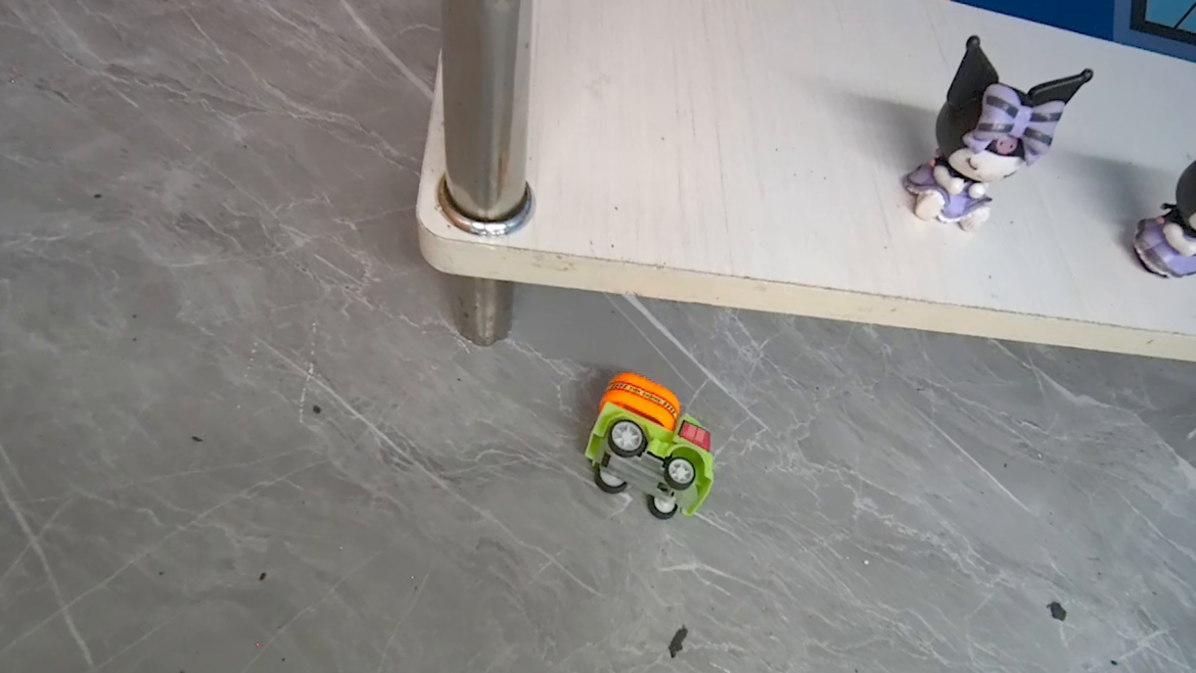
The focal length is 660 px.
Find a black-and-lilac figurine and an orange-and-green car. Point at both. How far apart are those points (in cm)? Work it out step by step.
Black-and-lilac figurine: at (994, 125), depth ≈ 22.9 cm
Orange-and-green car: at (649, 444), depth ≈ 23.6 cm
Gap across the image ≈ 15.9 cm
Depth gap = 23.6 - 22.9 = 0.7 cm
Straight-line distance = √(gap across the image² + depth gap²) = √(15.9² + 0.7²) = 15.9 cm
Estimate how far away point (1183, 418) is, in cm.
35.1
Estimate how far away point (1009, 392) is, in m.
0.328
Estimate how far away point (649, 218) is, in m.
0.232
